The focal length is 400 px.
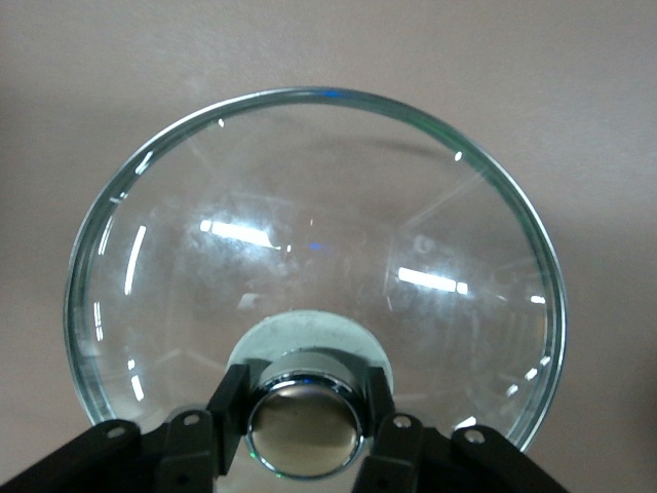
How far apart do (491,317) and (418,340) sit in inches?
2.01

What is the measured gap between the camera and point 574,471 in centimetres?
33.2

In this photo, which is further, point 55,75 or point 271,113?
point 55,75

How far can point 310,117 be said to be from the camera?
0.815ft

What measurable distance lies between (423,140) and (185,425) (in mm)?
211

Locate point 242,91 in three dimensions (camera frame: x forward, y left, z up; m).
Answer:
(0.266, 0.060, 0.107)

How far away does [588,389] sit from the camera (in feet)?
1.020

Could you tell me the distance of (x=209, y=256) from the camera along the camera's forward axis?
26.3 centimetres

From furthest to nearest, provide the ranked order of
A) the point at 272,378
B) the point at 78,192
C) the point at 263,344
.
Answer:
1. the point at 78,192
2. the point at 263,344
3. the point at 272,378

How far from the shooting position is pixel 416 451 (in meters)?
0.103

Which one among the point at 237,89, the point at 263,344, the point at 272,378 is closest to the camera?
the point at 272,378

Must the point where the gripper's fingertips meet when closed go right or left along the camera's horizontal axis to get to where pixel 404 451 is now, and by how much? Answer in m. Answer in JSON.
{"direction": "right", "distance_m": 0.029}

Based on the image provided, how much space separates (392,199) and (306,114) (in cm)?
7.7

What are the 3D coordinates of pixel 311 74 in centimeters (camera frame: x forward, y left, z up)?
(26.1, 1.3, 11.6)

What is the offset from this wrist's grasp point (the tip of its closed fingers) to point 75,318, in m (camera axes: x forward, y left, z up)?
(0.021, 0.110, 0.030)

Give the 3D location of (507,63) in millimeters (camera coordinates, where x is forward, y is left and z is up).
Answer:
(253, -113, 120)

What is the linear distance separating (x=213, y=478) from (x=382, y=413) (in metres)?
0.057

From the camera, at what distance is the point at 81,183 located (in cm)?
28.8

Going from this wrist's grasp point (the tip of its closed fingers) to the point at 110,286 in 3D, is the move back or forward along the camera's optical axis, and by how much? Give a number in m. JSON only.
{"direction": "forward", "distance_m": 0.045}

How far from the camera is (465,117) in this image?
0.862 ft

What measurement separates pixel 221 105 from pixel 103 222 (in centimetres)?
7.4

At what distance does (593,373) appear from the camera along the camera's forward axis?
0.307 m

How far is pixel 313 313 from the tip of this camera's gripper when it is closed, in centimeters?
3.6

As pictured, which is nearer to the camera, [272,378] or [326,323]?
[272,378]

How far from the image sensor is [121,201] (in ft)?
0.572

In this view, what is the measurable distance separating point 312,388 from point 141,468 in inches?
2.17
